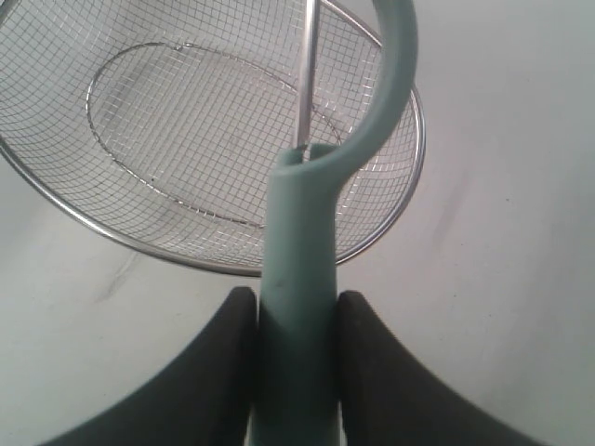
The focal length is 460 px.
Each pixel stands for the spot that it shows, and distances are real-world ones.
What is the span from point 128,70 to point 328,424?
371 millimetres

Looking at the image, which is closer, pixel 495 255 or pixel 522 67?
pixel 495 255

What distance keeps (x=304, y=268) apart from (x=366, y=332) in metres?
0.023

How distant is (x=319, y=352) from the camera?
0.085 m

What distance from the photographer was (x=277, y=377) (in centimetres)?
7.7

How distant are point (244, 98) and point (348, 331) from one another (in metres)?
0.306

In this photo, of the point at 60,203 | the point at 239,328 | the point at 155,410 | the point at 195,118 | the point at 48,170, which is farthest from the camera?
the point at 195,118

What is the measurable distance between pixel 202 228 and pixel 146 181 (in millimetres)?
57

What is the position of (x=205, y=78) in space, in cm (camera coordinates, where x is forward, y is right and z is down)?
(37.7, -7.4, -10.3)

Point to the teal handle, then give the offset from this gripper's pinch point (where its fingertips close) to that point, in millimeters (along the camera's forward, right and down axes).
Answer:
(297, 242), offset (-13, -1, -25)

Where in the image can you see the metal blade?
(306, 75)

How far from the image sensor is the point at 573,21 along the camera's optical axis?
39.2 cm

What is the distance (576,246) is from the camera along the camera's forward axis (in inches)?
13.38

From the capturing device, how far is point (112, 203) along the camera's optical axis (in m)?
0.334

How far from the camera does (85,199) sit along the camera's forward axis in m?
0.313

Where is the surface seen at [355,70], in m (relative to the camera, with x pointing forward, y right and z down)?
(0.342, 0.044, -0.100)

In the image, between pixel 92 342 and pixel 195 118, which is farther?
pixel 195 118

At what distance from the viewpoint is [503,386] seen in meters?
0.314

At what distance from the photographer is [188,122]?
0.367 m
